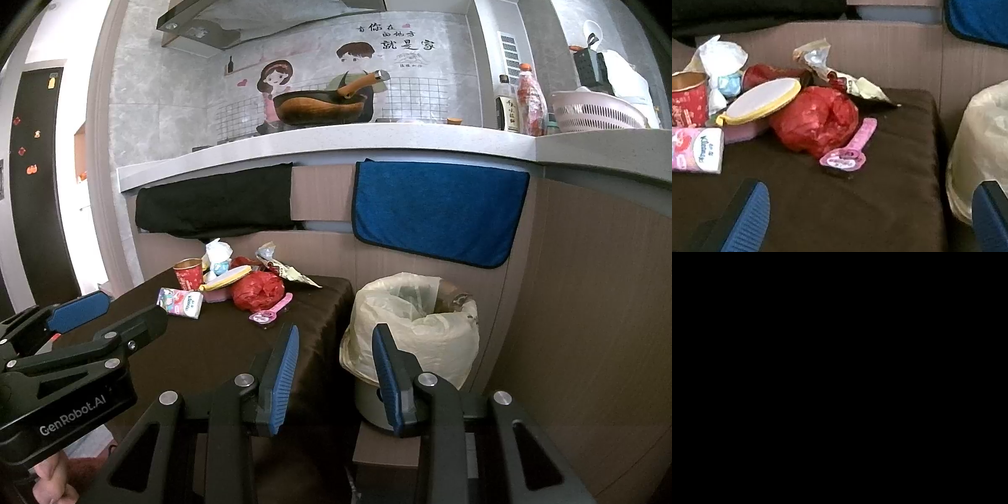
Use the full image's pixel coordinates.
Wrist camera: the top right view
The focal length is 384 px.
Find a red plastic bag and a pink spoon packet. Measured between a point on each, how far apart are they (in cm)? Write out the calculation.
Red plastic bag: at (815, 121), depth ≈ 44.3 cm
Pink spoon packet: at (849, 152), depth ≈ 43.7 cm
Offset across the image ≈ 5.3 cm
Depth offset = 44.3 − 43.7 = 0.6 cm
Straight-line distance = √(offset across the image² + depth offset²) = √(5.3² + 0.6²) = 5.3 cm
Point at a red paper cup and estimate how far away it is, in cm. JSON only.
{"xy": [681, 97], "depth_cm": 45.3}
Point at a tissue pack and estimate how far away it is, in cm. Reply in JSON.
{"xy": [680, 149], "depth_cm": 40.8}
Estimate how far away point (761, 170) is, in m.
0.43
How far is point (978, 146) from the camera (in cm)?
44.7
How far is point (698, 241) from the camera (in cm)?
8.4
